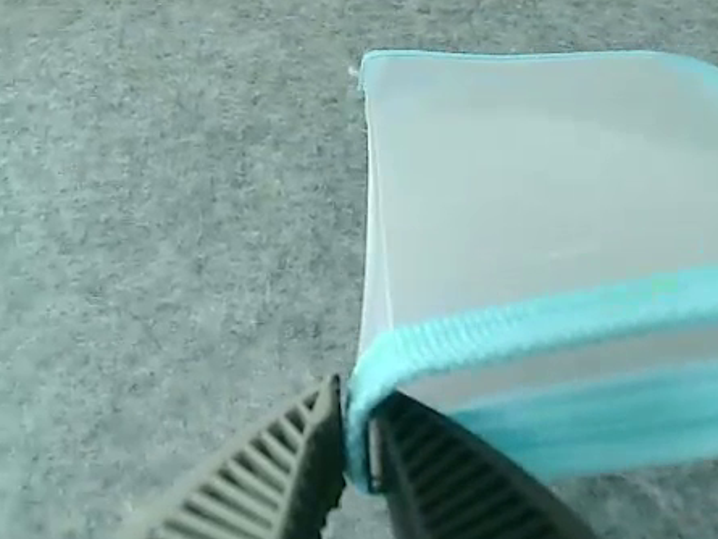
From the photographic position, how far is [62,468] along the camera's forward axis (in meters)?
0.218

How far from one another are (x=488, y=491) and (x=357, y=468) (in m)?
0.035

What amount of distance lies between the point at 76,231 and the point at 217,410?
86 mm

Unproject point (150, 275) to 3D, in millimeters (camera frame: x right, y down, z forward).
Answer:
(-67, 2, 243)

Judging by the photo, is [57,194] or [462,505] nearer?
[462,505]

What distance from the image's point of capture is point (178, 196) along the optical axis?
257mm

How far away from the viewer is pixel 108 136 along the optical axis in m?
0.274

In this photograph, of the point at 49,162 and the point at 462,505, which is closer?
the point at 462,505

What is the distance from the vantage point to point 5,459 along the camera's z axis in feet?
0.726

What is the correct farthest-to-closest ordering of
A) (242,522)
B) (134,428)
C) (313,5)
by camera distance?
(313,5)
(134,428)
(242,522)

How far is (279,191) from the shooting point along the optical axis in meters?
0.256

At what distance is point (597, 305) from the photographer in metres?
0.120

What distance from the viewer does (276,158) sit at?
10.37 inches

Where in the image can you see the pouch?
(596, 215)

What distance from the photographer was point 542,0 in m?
0.298

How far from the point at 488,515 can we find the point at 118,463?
15.5 cm

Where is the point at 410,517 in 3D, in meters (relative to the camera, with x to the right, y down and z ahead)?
(0.007, 0.032, 0.093)

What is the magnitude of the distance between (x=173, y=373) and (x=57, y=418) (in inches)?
1.42
